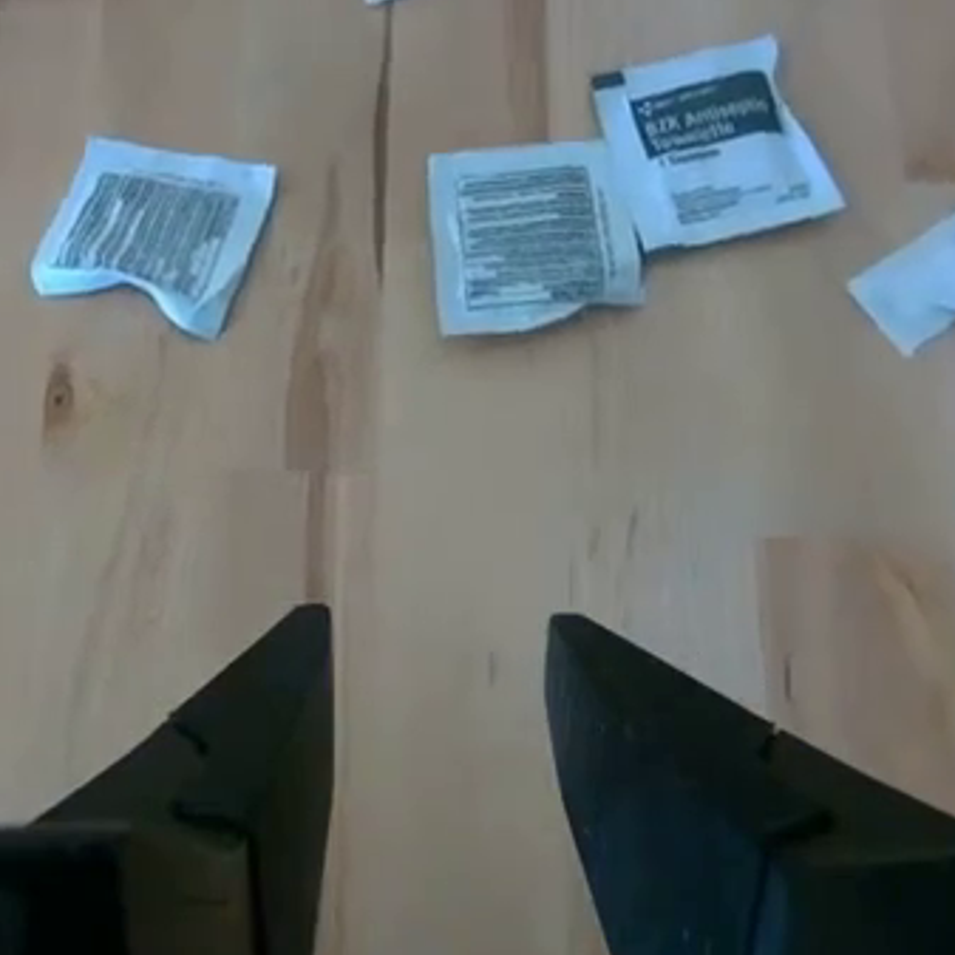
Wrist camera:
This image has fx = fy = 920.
- The white packet at 165,211, relative to the gripper: left side or right side?
- left
- Given the gripper's current pointing direction, how far ahead of the fingertips is the white packet at 165,211? Use cm.
- 16.2 cm
- Robot, how far up or down in your own frame do you need to shift to line up with the white packet at 165,211? Use cm.
- 4.2 cm up
